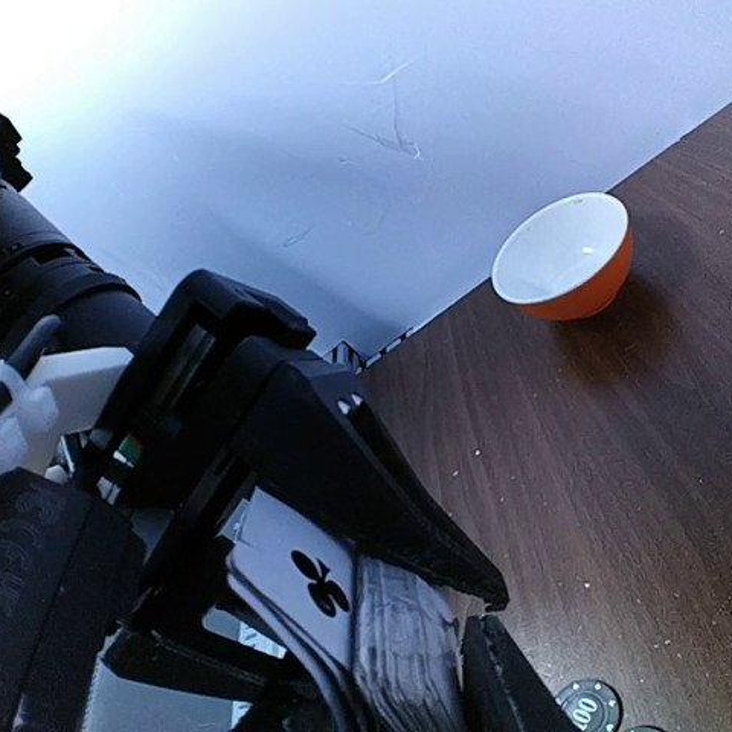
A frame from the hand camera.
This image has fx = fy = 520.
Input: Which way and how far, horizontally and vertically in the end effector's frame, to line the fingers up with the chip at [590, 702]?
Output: 9.5 centimetres to the right, then 14.7 centimetres down.
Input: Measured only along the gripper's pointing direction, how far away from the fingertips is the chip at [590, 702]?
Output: 5.9 centimetres.
